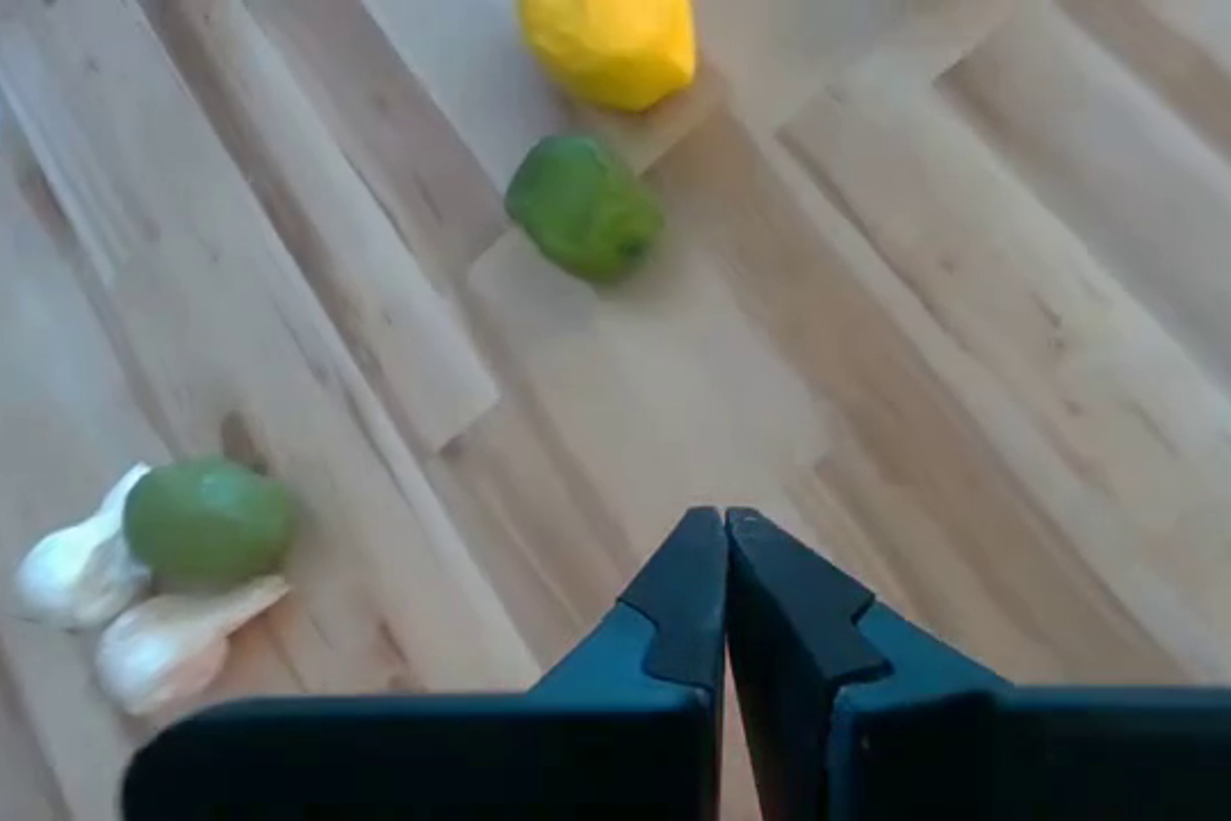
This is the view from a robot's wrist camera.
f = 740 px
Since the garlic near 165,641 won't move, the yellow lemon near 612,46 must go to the left in the image to meet it.
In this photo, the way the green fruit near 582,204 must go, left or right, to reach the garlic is left.
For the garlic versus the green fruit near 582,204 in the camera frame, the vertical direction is down.
